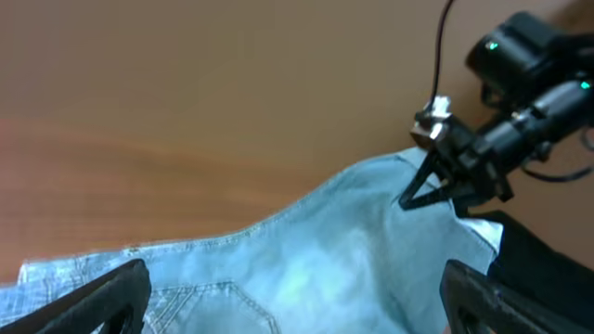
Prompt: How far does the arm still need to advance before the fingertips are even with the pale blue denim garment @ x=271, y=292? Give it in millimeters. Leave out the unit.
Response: 182

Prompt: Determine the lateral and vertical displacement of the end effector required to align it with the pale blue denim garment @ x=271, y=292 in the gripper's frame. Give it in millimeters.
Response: 31 to the left, then 215 down

